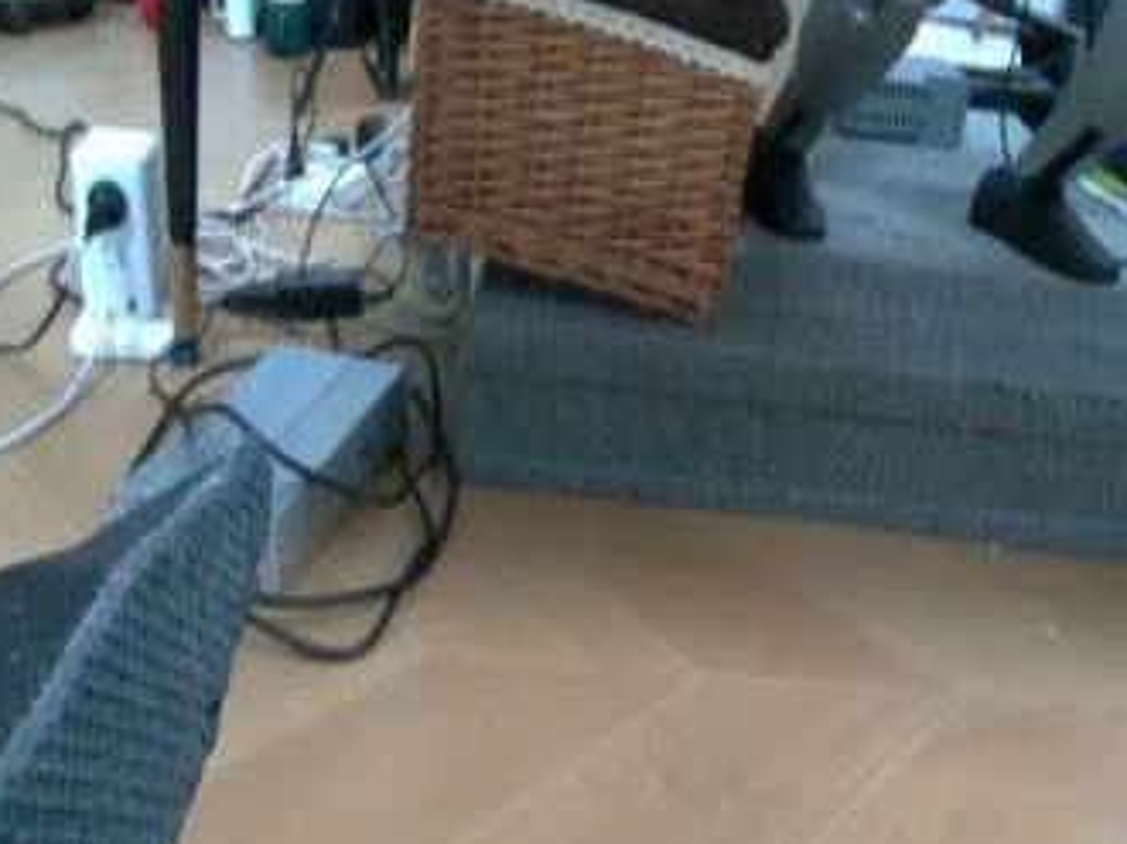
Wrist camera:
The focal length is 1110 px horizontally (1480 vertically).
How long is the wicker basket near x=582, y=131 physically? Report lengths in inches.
11.2
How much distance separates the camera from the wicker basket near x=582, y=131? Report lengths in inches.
37.3
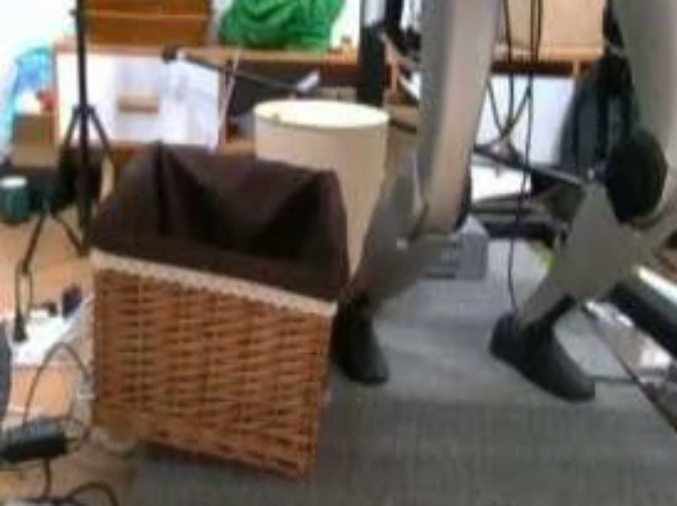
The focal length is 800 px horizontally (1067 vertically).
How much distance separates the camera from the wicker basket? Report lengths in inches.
39.5
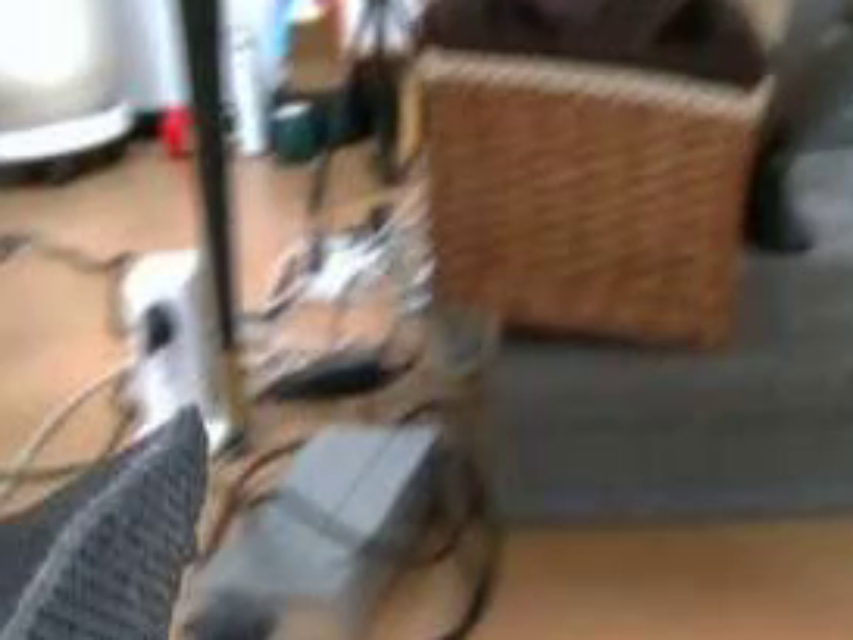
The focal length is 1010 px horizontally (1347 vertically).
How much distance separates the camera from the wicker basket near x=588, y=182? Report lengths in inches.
36.6
